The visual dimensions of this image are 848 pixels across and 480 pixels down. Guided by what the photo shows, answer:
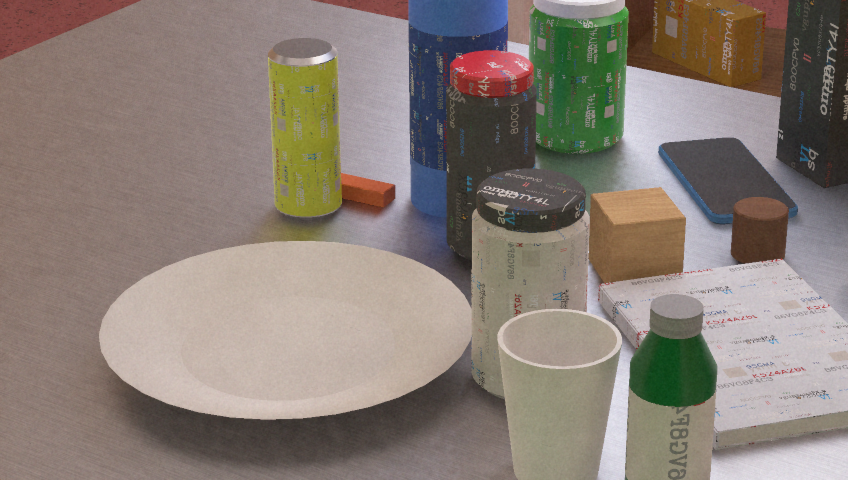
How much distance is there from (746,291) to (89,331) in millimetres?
461

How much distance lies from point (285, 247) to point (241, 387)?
0.575 feet

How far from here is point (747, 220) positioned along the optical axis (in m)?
1.386

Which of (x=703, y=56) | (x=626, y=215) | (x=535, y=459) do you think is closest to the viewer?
(x=535, y=459)

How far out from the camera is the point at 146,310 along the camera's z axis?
131.2 cm

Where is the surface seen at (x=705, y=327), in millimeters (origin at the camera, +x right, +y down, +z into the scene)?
(191, 60, 1288)

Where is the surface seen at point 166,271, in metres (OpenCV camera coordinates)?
(-0.184, 0.022, 1.351)

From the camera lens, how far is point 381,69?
177.4 cm

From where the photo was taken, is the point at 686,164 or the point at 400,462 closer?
the point at 400,462

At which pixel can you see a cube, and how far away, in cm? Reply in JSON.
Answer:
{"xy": [635, 234], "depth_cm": 134.7}

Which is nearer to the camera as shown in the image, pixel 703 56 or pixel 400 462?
pixel 400 462

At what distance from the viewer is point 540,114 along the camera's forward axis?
1586 mm

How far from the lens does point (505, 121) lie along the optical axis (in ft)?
4.439

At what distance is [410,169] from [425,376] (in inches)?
12.38

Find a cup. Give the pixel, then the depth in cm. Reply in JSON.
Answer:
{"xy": [558, 396], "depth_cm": 109.1}

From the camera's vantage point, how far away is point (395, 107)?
5.538 ft

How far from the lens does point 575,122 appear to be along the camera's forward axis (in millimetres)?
1572

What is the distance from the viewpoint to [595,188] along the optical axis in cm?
152.7

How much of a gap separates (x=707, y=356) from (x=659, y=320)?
0.037m
